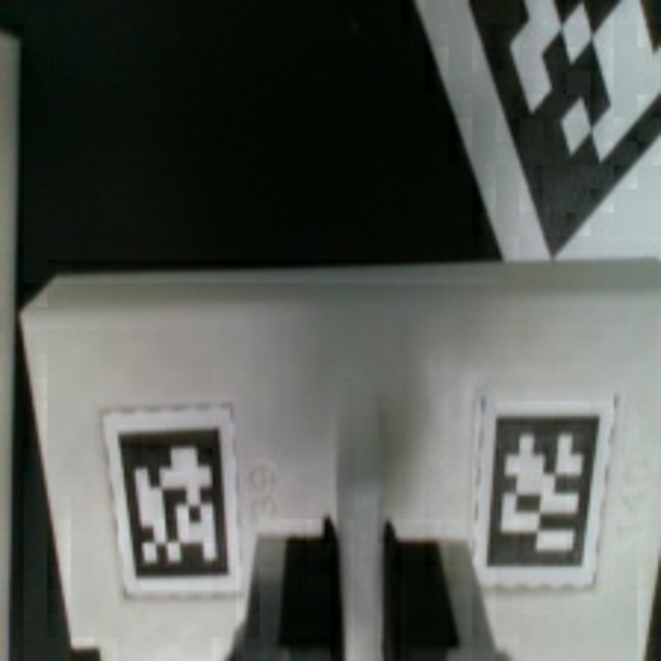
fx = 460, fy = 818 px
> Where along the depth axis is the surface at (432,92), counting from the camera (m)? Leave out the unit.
0.133
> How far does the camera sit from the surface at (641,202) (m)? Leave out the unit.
0.137
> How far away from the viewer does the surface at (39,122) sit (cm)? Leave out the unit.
13.5
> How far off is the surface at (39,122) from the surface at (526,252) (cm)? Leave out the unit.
14.5
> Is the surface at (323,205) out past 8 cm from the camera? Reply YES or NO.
YES
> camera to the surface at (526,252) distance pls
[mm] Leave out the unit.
141
